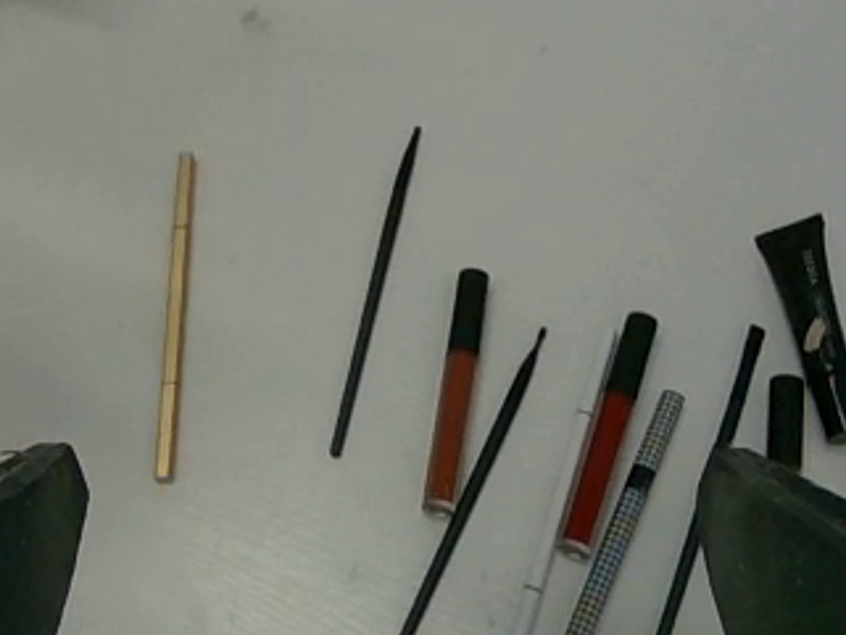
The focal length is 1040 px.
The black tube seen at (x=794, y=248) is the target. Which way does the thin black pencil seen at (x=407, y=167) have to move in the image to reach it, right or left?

Right.

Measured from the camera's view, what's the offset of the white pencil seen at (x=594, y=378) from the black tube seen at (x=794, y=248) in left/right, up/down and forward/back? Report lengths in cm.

Left 8.7 cm; down 5.3 cm; back 1.6 cm.

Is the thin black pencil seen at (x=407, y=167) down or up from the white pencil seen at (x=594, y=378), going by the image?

Up.

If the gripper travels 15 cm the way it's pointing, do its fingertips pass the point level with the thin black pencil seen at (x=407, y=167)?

No.

